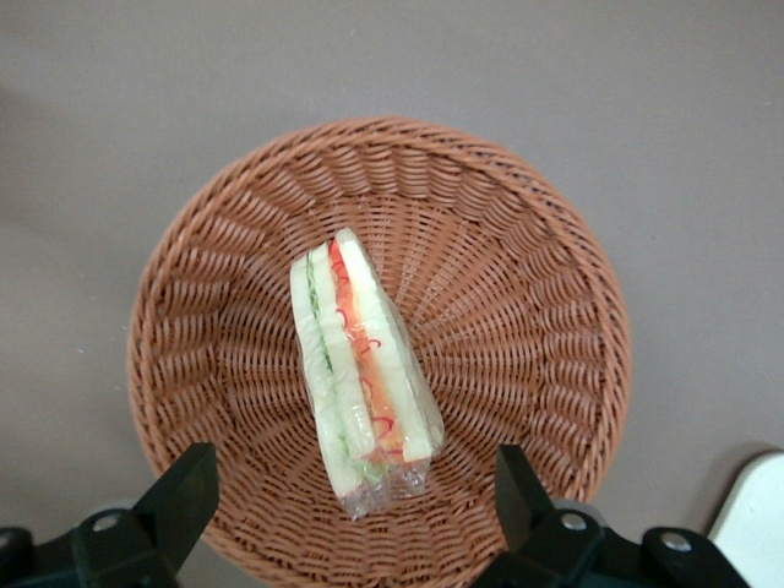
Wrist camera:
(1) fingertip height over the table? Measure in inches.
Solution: ~6.5 inches
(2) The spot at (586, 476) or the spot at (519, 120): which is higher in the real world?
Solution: the spot at (586, 476)
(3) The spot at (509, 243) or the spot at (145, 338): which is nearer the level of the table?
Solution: the spot at (509, 243)
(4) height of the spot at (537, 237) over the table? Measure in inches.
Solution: ~1.7 inches
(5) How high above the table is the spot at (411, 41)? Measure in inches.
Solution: ~0.0 inches
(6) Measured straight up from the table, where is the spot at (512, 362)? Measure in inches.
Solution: ~0.6 inches
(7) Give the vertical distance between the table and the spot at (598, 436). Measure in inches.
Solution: ~2.4 inches
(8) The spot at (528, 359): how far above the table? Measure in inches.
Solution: ~0.6 inches
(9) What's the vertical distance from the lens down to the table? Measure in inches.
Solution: ~12.7 inches
